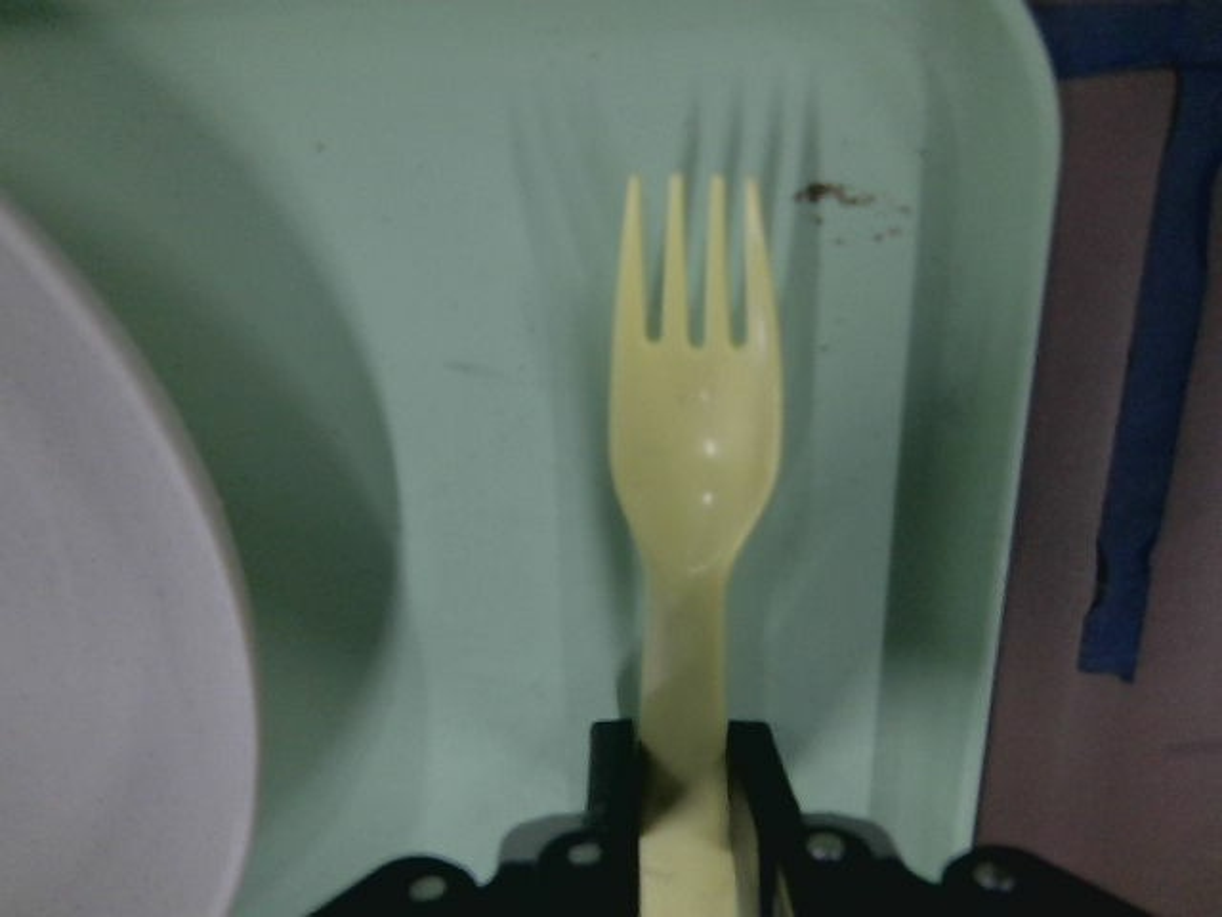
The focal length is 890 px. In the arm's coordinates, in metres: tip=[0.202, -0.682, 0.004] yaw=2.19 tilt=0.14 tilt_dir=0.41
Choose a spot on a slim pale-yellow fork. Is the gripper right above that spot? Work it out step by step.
Slim pale-yellow fork: pixel (694, 396)
Where the gripper would land: (680, 781)
Offset right in the picture ≈ 0.003 m
Offset up in the picture ≈ 0.073 m
Picture right, in the arm's axes = (cos(yaw), sin(yaw)) = (cos(2.19), sin(2.19)) = (-0.580, 0.814)
Picture up, in the arm's axes = (-sin(yaw), cos(yaw)) = (-0.814, -0.580)
Move = offset right × picture right + offset up × picture up = 0.003 × (-0.580, 0.814) + 0.073 × (-0.814, -0.580) = (-0.061, -0.040) m
New position = tip + move = (0.202, -0.682) + (-0.061, -0.040) = (0.141, -0.722) m
Distance to move = √((-0.061)² + (-0.040)²) = 0.073 m
Lined up (within 0.02 m)? 0.073 ≥ 0.02, so no
